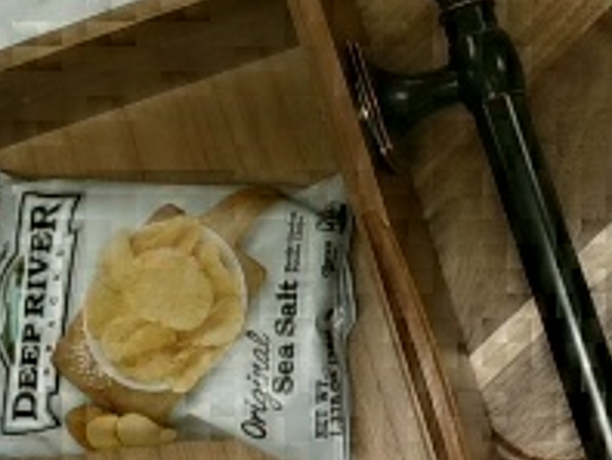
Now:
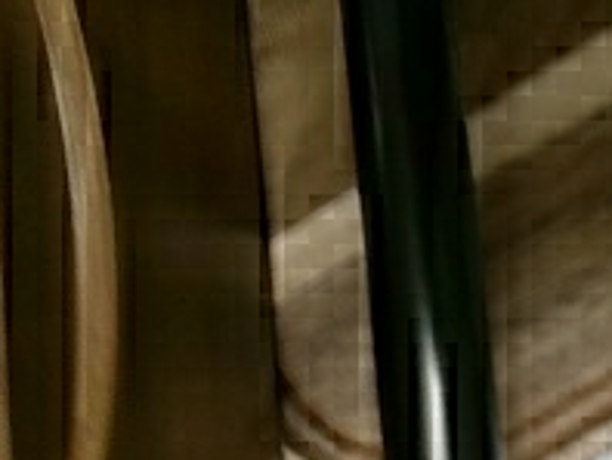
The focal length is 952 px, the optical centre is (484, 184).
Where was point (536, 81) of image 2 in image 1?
[600, 240]
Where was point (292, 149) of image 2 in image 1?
[470, 302]
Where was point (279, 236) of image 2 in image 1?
[474, 352]
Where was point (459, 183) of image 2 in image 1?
[595, 321]
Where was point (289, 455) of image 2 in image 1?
out of view
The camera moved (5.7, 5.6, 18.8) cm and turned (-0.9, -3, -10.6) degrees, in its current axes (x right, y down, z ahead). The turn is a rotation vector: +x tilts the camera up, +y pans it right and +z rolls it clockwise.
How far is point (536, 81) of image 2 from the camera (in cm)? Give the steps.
In image 1: (600, 240)
Lens distortion: small
Corrected for the turn = (600, 240) rotated by (0.9, 3, 10.6) degrees = (640, 251)
Disparity in y = 251 - 81 = 170 px
Pixels from centre = 251 - 184 = 67 px
Depth = (focal length * move down - pixels from centre * move ahead) / disparity = (952 * 5.6 - 67 * 18.8) / 170 = (5331.2 - 1259.6) / 170 = 4071.6 / 170 = 24.0 cm
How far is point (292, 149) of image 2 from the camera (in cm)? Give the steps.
In image 1: (470, 302)
Lens distortion: small
Corrected for the turn = (470, 302) rotated by (0.9, 3, 10.6) degrees = (500, 287)
Disparity in x = 500 - 292 = 208 px
Pixels from centre = 500 - 484 = 16 px
Depth = (focal length * move right - pixels from centre * move ahead) / disparity = (952 * 5.7 - 16 * 18.8) / 208 = (5426.4 - 300.8) / 208 = 5125.6 / 208 = 24.6 cm
